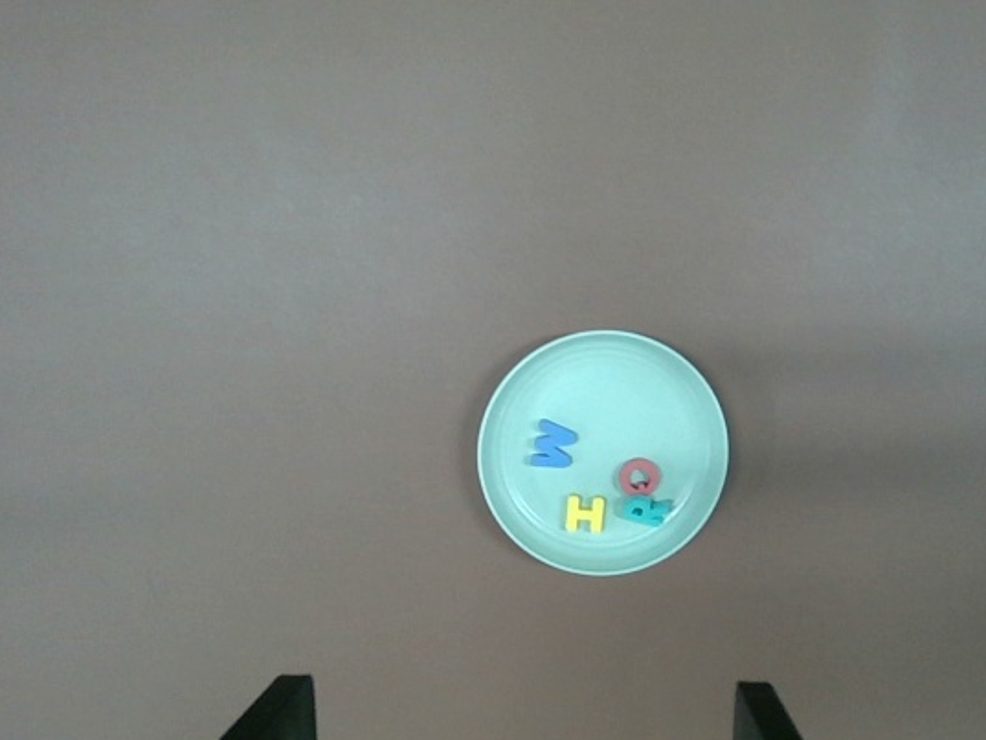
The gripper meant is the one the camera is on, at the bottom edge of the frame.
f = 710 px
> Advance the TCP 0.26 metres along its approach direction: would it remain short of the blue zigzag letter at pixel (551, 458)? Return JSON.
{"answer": true}
